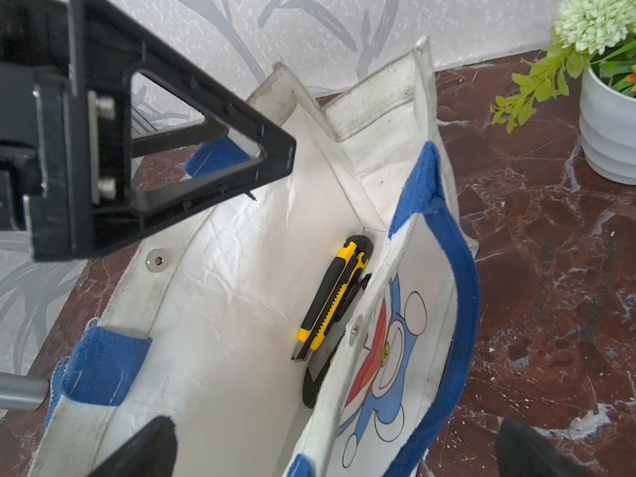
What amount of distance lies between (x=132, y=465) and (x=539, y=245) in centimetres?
37.9

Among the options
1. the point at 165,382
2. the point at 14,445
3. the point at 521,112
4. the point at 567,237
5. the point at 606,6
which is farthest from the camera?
the point at 14,445

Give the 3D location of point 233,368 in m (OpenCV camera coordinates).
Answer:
(-0.069, 0.100, 0.271)

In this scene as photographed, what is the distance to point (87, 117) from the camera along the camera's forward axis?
0.286 ft

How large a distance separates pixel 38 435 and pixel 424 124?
2.290 ft

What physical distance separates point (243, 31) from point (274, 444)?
60.2 centimetres

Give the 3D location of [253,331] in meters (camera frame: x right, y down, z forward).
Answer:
(-0.058, 0.078, 0.296)

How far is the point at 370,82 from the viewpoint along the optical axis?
0.642ft

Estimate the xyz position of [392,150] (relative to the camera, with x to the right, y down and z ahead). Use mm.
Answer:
(55, -60, 239)

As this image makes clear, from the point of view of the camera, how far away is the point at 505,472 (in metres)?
0.087

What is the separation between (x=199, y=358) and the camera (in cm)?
24.4

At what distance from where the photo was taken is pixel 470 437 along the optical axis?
283mm

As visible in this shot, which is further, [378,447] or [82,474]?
[378,447]

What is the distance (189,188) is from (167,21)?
651 mm

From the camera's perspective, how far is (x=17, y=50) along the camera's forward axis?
95mm

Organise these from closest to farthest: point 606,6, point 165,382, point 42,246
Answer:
point 42,246 → point 165,382 → point 606,6

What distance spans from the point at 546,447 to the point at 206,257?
0.230 metres

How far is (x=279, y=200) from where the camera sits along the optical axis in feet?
0.924

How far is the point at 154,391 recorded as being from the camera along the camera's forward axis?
21.7 centimetres

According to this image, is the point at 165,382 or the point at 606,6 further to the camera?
the point at 606,6

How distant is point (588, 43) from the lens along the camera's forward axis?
25.9 cm

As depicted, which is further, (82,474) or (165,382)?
(165,382)

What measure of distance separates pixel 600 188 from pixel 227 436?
42.7 cm
